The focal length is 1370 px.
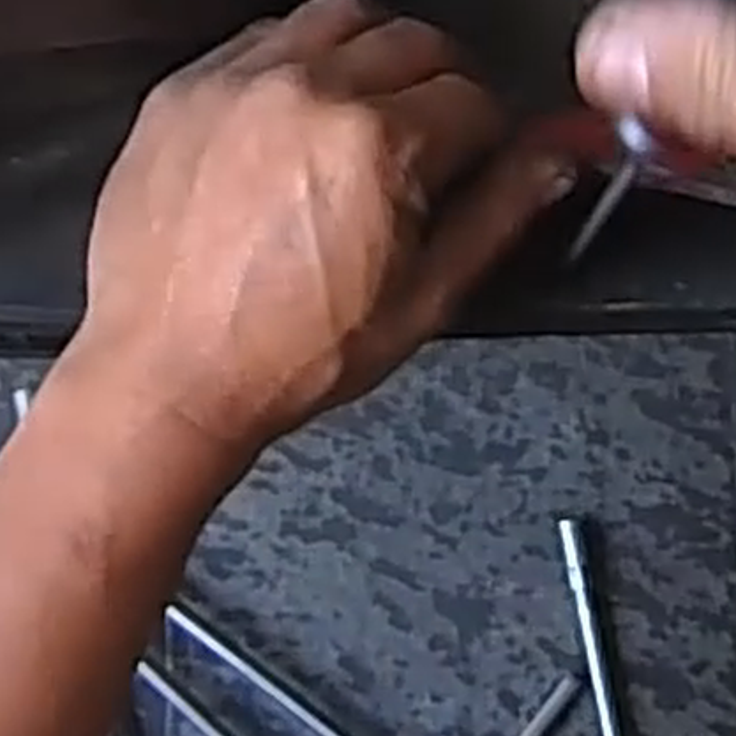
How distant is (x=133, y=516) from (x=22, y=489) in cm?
2.8

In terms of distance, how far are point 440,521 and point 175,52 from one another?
0.376 metres

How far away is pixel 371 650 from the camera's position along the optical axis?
689 millimetres

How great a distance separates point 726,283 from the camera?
440mm

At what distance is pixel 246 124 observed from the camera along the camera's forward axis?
350mm

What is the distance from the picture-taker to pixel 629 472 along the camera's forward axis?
707mm

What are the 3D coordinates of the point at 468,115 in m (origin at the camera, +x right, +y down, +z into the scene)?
(0.027, -0.066, 0.367)

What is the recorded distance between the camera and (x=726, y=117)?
0.830ft

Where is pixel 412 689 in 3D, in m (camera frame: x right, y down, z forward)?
(0.022, 0.163, 0.685)

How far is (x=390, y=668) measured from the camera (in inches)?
27.06

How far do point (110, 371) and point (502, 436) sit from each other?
384mm

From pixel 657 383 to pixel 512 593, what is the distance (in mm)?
136

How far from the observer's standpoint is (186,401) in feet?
1.140

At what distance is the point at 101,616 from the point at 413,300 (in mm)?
113

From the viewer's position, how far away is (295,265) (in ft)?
1.123

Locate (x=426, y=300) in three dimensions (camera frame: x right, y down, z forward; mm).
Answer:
(16, -17, 365)

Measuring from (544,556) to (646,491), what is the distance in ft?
0.211

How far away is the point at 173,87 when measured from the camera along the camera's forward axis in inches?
14.57
